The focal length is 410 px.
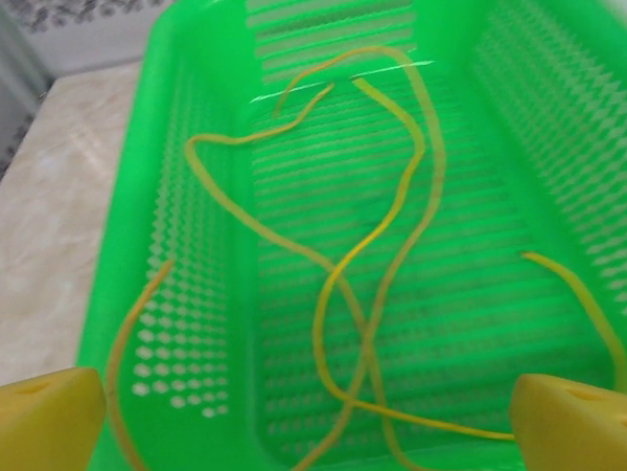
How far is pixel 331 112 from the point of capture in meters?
0.349

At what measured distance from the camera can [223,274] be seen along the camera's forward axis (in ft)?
0.816

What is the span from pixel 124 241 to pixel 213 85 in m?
0.196

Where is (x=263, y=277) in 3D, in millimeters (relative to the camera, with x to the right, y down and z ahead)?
(-32, 27, 264)

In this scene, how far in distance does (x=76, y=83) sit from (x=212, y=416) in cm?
44.1

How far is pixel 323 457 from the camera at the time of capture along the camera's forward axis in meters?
0.199

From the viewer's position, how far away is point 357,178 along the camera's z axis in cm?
30.2

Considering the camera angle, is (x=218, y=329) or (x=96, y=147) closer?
(x=218, y=329)

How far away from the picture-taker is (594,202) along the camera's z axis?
22.0 centimetres

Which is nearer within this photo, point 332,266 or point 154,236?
point 154,236

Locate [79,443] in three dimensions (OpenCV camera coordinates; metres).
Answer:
(-0.050, 0.044, 0.085)

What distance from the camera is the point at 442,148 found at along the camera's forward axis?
30.5 cm

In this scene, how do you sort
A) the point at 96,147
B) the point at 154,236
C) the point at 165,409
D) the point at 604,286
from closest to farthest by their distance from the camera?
the point at 165,409
the point at 154,236
the point at 604,286
the point at 96,147

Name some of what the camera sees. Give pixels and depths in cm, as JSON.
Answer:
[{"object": "bright green basket", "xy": [176, 144], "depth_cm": 24.4}]

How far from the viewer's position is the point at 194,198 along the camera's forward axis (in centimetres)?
24.6

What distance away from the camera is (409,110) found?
1.098ft

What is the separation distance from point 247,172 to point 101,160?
0.155 metres

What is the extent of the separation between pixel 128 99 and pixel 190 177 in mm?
240
